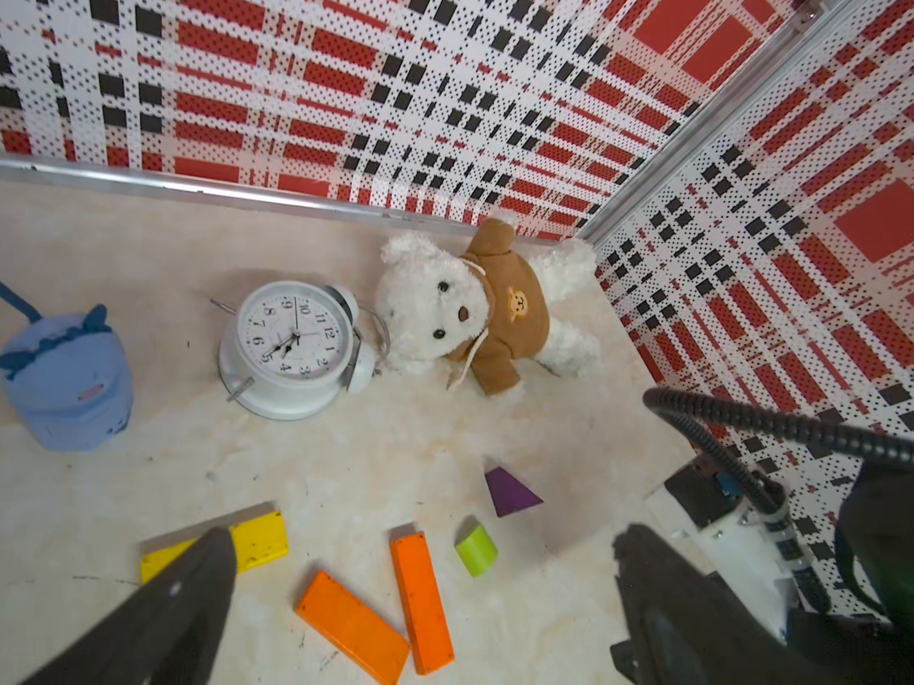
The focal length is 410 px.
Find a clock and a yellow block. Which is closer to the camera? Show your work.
Clock: pixel (292, 352), depth ≈ 35.1 cm
Yellow block: pixel (260, 535), depth ≈ 29.6 cm
Compare the depths: 29.6 < 35.1
Answer: yellow block
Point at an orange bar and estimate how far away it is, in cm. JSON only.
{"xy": [344, 620], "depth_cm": 29.6}
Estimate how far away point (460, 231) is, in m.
0.662
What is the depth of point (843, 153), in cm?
52.5
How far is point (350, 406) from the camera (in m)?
0.397
